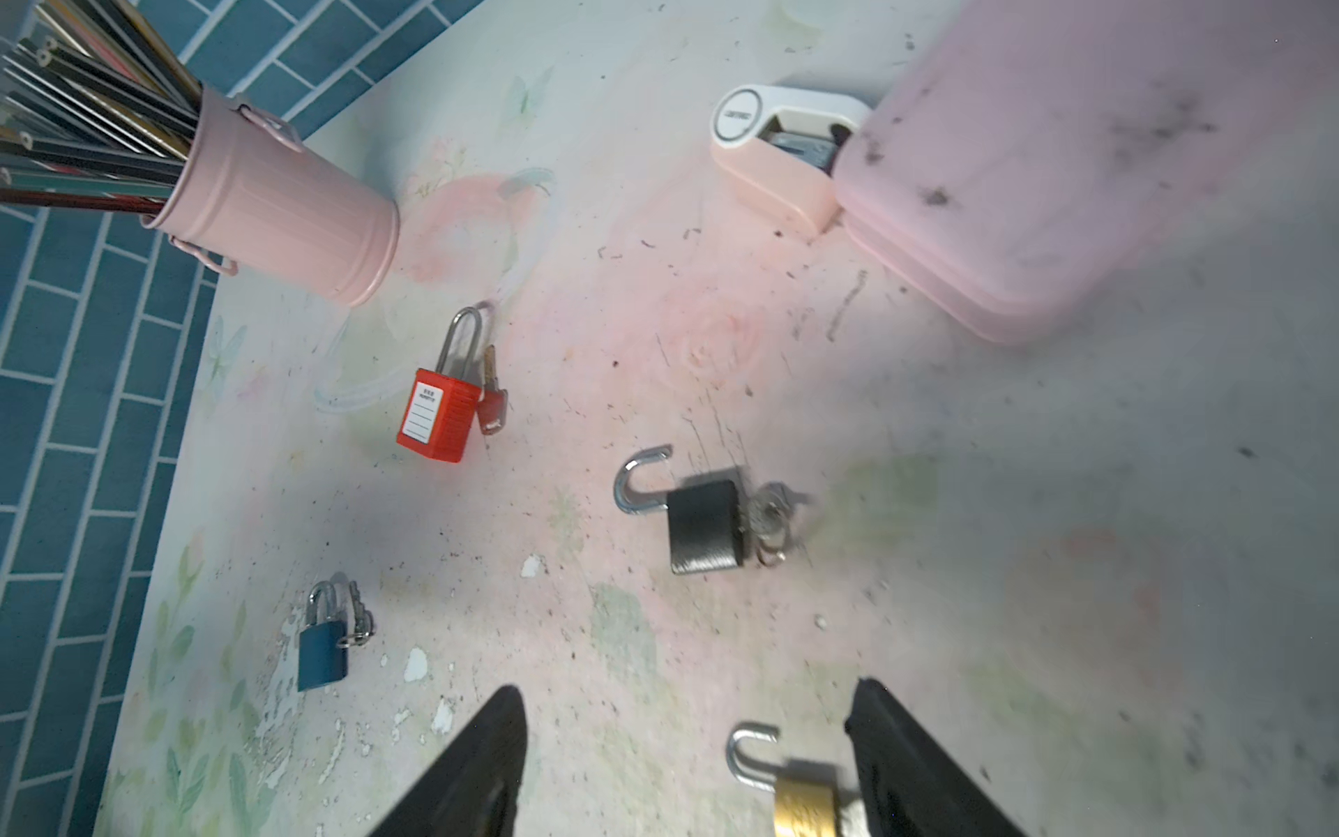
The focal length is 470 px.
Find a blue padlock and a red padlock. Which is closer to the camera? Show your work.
Blue padlock: pixel (323, 649), depth ≈ 29.9 cm
Red padlock: pixel (443, 399), depth ≈ 26.9 cm
Compare the depths: 26.9 < 29.9
Closer to the camera: red padlock
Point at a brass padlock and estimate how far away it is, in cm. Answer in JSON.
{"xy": [806, 800], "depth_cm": 15.4}
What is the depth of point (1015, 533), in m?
0.15
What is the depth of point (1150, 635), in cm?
12.8
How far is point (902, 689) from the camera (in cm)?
15.3
